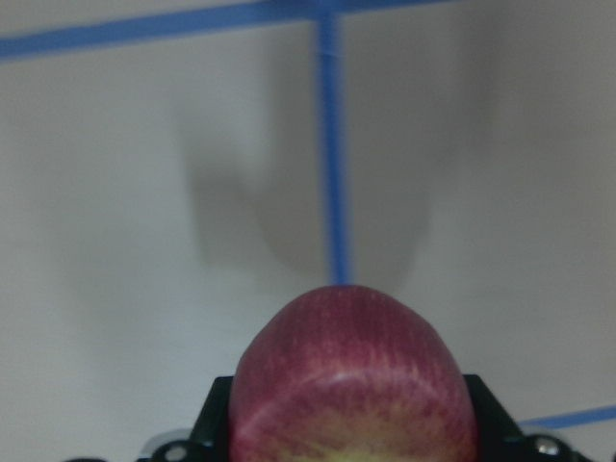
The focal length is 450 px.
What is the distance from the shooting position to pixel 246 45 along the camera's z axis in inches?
7.47

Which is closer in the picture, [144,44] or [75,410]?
[144,44]

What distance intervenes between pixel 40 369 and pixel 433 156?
22.3cm

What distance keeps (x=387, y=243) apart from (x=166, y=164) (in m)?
0.11

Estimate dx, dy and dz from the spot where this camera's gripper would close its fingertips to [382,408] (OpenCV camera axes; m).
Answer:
(0.007, -0.010, -0.040)

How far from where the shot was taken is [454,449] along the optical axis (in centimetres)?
12.0

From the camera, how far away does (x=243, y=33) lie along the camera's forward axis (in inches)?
7.41

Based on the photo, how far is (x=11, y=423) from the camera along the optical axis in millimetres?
233

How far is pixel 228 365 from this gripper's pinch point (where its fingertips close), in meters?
0.09

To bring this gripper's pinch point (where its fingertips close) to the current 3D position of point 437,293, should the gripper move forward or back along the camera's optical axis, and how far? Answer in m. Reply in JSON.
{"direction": "forward", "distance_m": 0.071}

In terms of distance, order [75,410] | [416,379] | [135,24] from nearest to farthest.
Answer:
[416,379] → [135,24] → [75,410]

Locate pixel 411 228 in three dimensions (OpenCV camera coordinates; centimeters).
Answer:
(5.0, -0.2, 22.0)

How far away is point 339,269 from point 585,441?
0.619ft

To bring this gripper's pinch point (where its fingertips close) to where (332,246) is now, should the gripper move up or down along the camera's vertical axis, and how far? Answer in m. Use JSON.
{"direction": "up", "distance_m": 0.051}

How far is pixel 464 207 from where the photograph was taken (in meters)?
0.22

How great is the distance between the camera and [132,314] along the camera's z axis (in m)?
0.22

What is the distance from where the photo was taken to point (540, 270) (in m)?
0.23

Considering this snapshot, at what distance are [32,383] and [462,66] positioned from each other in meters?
0.26

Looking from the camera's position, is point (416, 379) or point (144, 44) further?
point (144, 44)

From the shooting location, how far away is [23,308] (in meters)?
0.22

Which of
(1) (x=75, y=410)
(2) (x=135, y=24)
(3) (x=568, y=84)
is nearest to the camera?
(2) (x=135, y=24)

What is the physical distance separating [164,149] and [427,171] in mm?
123

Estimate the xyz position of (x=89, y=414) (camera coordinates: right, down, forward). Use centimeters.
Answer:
(-11.6, 9.6, 23.5)

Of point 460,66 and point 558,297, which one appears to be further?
point 558,297

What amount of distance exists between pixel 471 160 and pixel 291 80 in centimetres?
9.3

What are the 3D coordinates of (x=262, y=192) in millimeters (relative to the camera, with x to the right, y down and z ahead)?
(-23, -19, 210)

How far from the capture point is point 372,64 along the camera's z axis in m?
0.20
